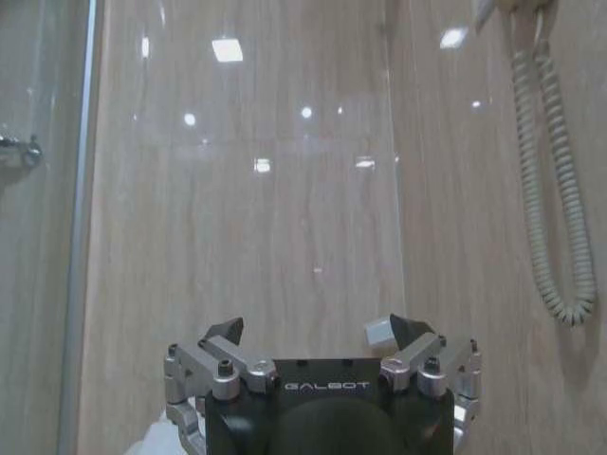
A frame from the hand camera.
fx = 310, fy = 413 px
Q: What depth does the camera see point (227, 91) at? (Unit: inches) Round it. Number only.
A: 43
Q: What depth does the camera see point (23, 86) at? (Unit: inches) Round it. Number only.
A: 33
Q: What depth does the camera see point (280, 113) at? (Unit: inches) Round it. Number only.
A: 42
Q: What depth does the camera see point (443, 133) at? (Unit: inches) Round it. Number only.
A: 24
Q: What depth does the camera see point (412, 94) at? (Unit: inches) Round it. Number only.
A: 32
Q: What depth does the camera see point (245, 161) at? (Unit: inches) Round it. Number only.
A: 42
